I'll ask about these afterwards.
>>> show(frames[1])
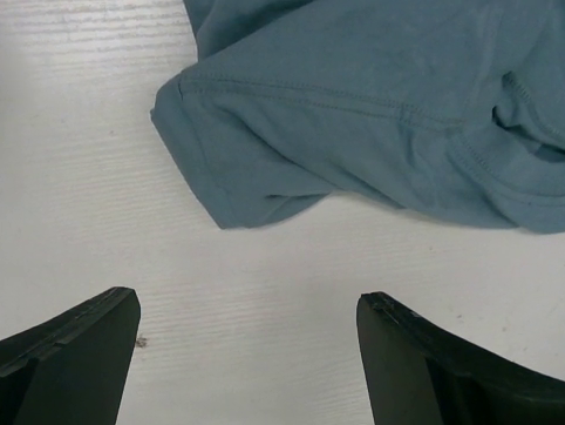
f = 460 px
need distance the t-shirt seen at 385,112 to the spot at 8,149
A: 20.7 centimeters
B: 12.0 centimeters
A
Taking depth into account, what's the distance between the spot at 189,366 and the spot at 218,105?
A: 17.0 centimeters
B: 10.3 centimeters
A
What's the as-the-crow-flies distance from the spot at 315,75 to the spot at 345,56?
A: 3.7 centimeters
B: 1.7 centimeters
B
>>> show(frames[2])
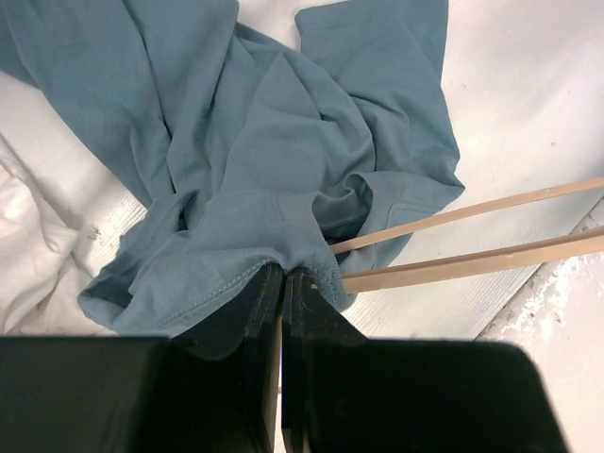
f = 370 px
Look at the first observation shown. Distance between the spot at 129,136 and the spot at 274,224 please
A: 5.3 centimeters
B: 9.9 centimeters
B
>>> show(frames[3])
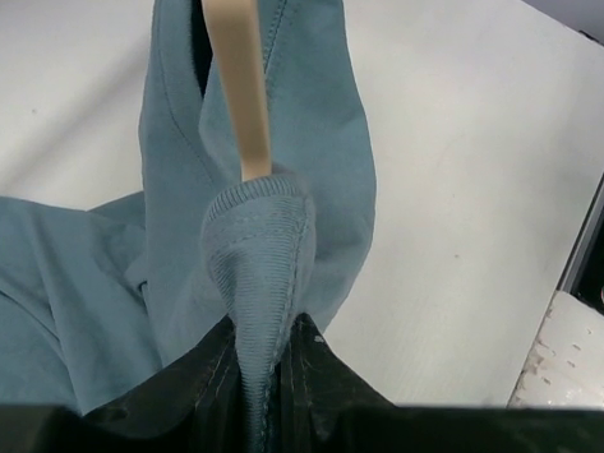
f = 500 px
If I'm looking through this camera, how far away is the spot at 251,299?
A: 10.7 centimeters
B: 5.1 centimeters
A
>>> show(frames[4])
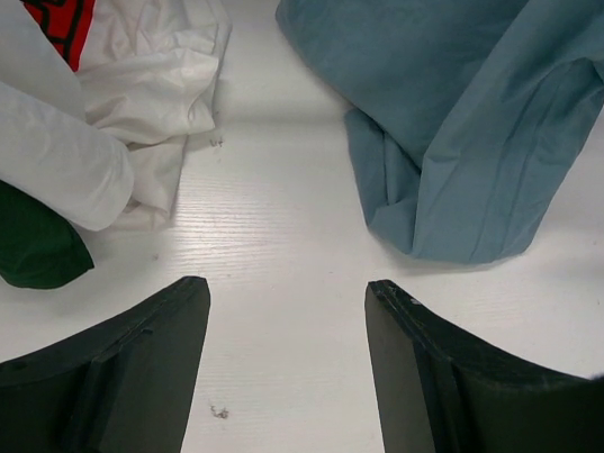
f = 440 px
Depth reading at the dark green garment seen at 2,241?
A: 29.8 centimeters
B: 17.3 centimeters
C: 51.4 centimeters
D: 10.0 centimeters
A
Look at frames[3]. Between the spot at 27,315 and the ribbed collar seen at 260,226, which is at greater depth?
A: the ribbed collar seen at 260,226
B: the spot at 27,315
B
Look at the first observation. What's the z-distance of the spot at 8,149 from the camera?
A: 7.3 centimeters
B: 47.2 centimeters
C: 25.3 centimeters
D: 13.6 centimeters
C
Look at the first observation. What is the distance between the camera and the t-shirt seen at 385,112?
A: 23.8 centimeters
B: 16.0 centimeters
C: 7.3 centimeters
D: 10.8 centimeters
A
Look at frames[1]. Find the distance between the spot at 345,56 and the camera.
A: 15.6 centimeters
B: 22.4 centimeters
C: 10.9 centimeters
B
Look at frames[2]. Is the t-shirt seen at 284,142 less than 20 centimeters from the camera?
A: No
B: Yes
A
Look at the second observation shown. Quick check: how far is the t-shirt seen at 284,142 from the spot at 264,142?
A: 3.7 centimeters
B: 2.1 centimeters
B
